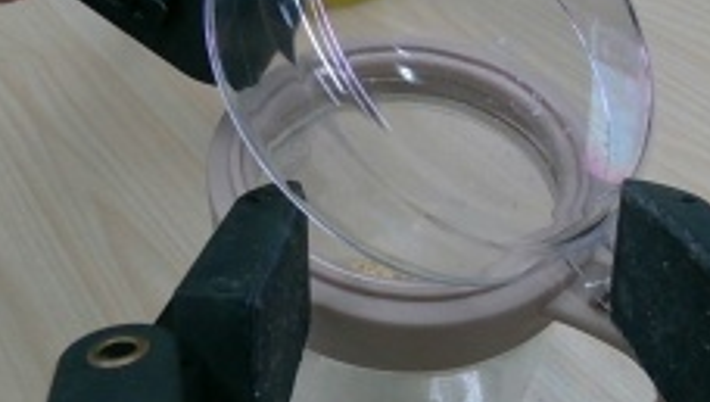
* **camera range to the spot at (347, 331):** 0.11 meters.
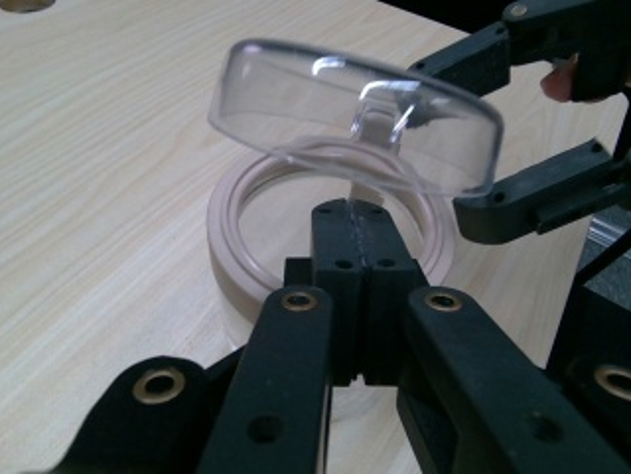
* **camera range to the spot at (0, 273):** 0.22 meters.
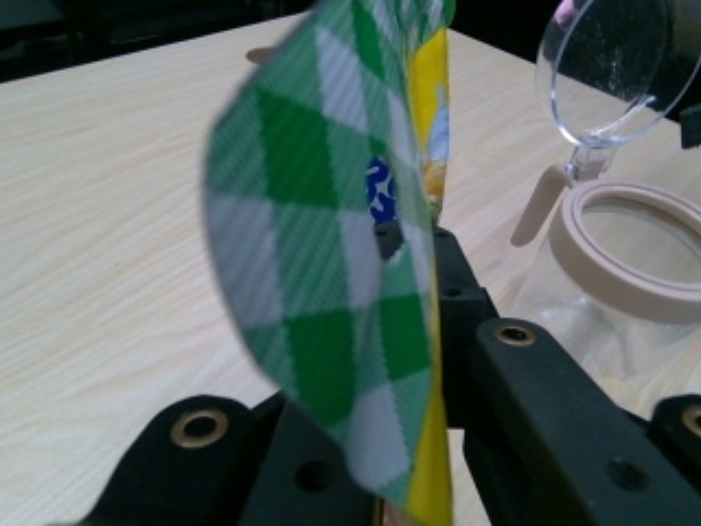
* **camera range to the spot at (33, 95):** 0.43 meters.
